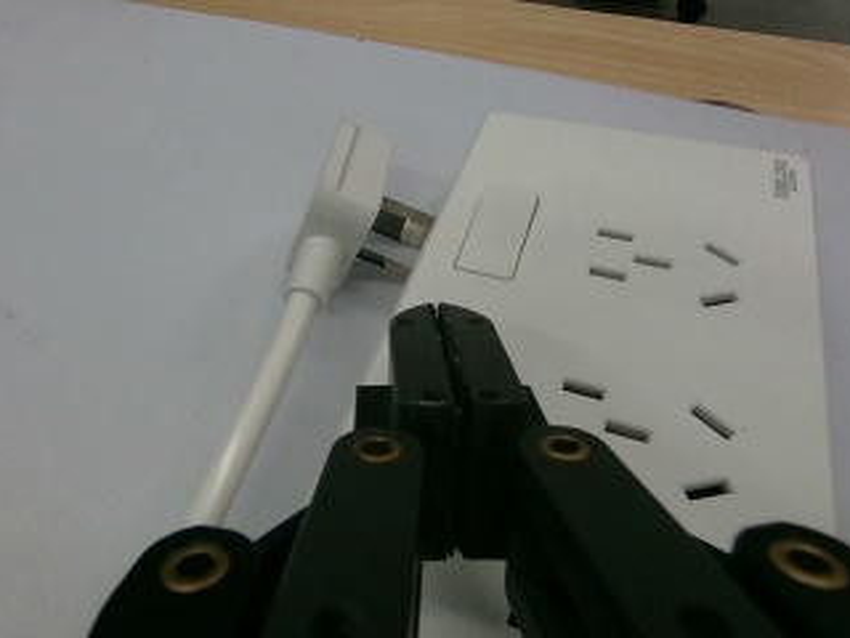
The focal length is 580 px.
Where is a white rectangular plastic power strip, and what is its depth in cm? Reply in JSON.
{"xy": [620, 240], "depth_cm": 13.5}
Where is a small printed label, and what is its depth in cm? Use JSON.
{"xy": [784, 176], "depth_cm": 14.3}
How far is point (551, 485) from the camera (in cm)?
6.2
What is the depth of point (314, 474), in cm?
13.1
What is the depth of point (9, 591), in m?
0.121
